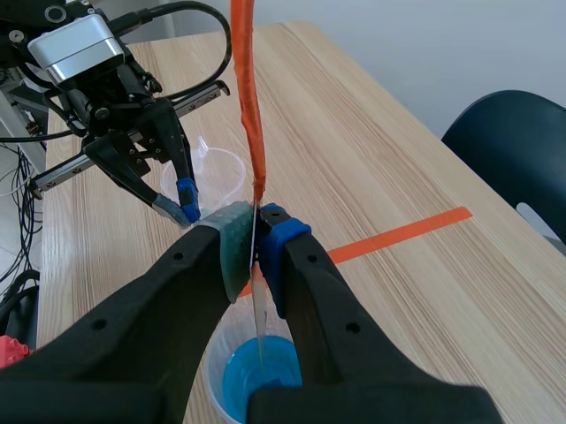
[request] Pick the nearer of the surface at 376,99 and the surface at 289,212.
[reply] the surface at 289,212
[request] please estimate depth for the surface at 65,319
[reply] about 36.4 centimetres
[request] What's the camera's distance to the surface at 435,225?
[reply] about 45.4 centimetres
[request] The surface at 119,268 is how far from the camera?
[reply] about 40.5 centimetres
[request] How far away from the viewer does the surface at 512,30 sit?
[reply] about 73.5 centimetres
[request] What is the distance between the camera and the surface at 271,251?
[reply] about 10.6 centimetres
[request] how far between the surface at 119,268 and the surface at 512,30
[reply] about 88.4 centimetres
